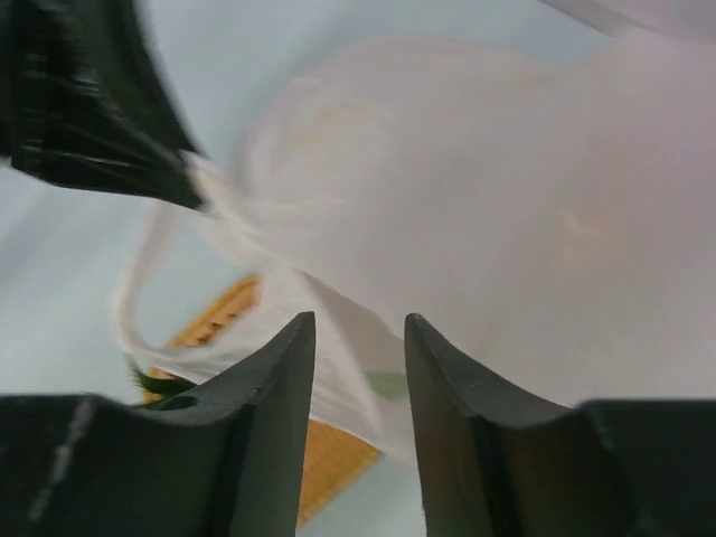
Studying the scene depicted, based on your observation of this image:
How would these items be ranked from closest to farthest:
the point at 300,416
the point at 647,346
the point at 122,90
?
1. the point at 300,416
2. the point at 122,90
3. the point at 647,346

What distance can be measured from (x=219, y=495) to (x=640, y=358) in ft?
1.24

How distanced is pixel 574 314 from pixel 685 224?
0.12 metres

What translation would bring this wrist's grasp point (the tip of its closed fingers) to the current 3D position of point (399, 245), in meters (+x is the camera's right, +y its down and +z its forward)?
(0.039, -0.033, 0.243)

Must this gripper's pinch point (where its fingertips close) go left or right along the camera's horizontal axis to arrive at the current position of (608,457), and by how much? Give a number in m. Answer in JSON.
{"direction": "right", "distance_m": 0.020}

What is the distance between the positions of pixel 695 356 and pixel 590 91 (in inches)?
9.60

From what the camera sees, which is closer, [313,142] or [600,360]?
[600,360]

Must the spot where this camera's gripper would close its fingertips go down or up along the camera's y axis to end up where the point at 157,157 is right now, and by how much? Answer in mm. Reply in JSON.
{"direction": "up", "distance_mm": 63}

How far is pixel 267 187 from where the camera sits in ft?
1.40

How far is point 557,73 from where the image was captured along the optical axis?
1.335 ft

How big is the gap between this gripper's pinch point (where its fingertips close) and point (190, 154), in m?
0.12

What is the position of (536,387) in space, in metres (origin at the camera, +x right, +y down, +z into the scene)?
(0.147, 0.102, 0.355)

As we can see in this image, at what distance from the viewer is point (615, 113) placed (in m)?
0.39

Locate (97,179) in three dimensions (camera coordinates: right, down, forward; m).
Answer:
(-0.115, -0.037, 0.194)

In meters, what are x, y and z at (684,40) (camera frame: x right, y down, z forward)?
(0.286, -0.193, 0.379)

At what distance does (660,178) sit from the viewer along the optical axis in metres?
0.37

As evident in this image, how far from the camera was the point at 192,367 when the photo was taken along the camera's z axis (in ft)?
1.34

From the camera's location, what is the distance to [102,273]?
0.47 m

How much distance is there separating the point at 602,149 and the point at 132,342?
0.48m

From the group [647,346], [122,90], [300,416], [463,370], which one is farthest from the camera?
[647,346]

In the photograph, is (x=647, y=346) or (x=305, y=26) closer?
(x=647, y=346)

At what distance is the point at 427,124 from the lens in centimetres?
41.3

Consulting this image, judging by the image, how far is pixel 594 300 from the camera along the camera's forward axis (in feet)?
1.18

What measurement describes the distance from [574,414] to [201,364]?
41.3 centimetres

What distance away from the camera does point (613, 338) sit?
1.150 ft

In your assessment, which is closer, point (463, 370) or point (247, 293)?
point (463, 370)

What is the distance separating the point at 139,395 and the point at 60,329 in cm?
12.2
